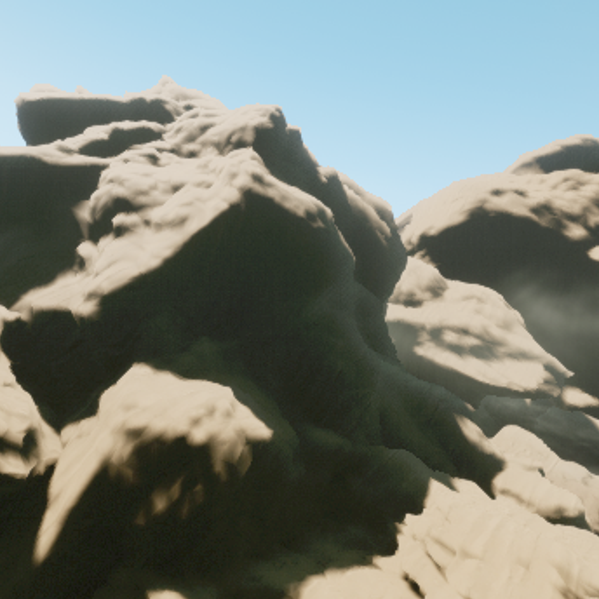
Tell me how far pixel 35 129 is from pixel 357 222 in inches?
1540

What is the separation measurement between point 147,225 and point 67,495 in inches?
826

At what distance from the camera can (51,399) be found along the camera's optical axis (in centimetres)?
3320

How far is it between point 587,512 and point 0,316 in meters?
60.9

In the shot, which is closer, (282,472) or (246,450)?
(246,450)

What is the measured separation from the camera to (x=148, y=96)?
198 feet

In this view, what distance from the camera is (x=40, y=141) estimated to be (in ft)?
195

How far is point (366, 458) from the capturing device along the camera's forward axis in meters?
38.9

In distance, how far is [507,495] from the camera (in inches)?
1912

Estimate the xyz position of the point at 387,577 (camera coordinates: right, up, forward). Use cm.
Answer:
(394, -1272, 2754)

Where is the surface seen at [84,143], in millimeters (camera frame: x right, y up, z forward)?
(-19711, 14292, 48445)

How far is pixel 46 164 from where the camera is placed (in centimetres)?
4334

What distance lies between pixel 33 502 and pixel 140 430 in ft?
19.4

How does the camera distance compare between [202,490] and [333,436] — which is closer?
[202,490]

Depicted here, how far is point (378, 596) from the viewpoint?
26212 millimetres

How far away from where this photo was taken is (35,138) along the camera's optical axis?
59.6m

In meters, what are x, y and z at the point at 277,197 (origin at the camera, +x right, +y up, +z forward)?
(-1.85, 8.23, 43.78)

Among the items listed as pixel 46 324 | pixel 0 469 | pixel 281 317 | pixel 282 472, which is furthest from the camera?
pixel 281 317

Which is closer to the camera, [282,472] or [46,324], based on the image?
[282,472]

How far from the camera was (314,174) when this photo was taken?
61.9 meters

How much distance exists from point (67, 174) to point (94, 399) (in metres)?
22.4

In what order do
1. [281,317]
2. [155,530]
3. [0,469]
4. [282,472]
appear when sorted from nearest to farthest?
[0,469] < [155,530] < [282,472] < [281,317]

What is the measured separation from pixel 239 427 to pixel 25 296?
1694 cm
